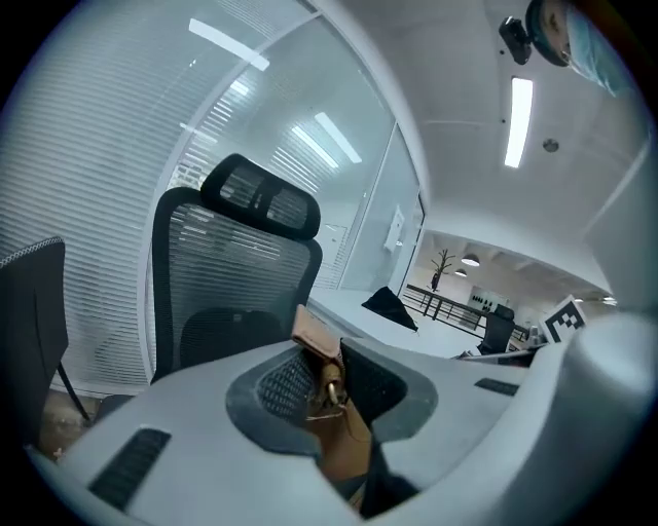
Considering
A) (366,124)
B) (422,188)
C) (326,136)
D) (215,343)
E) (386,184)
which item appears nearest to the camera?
(215,343)

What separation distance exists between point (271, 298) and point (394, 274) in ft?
6.646

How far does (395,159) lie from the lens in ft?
4.129

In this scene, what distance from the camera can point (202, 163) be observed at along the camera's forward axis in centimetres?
38.7

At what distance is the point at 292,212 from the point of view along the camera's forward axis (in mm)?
483

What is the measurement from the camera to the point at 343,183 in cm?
89.4

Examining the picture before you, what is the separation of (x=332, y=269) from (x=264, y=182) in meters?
0.739

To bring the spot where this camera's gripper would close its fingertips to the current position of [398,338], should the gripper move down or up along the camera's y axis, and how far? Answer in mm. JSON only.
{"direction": "down", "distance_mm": 256}

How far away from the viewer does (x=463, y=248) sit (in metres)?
3.255

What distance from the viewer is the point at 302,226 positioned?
0.508 metres

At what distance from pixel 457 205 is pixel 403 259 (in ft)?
5.433

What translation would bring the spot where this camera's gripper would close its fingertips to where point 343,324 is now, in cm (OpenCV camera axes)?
(5.3, 19.4, 48.7)

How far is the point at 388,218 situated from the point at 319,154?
0.996m

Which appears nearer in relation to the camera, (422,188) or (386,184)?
(386,184)

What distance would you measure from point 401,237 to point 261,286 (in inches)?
75.11

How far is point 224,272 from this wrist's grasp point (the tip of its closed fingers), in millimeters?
401

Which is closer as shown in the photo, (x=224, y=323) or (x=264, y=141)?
(x=224, y=323)

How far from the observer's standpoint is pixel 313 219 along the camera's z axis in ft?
1.656

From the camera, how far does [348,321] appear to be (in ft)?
1.932

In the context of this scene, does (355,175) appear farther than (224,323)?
Yes

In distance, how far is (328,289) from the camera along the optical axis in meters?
1.045

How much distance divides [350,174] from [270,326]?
3.111 ft

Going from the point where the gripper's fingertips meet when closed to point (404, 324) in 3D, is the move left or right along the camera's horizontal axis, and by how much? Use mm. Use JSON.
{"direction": "right", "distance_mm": 417}

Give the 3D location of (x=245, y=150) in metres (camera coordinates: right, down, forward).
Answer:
(-0.316, -0.427, 0.471)

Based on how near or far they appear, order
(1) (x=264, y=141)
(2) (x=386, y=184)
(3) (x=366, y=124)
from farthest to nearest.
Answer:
1. (2) (x=386, y=184)
2. (3) (x=366, y=124)
3. (1) (x=264, y=141)

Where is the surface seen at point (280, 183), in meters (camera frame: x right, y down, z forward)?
(-0.156, -0.257, 0.456)

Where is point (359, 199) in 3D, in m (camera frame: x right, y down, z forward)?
(0.218, -0.451, 1.050)
